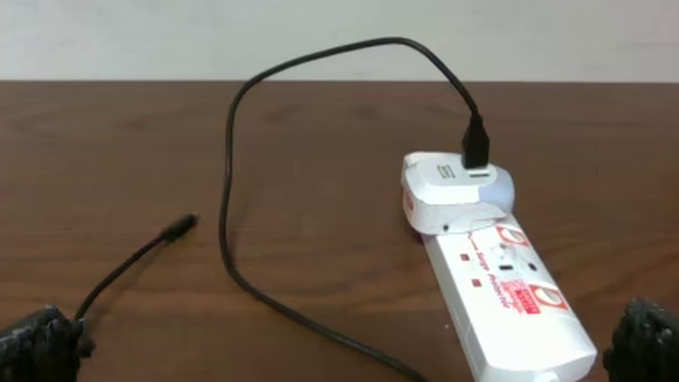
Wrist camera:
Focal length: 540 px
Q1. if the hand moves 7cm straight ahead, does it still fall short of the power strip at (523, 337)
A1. yes

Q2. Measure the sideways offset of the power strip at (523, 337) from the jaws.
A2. It's 97mm to the right.

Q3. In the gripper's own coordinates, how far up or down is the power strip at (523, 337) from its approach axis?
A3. It's 124mm down.

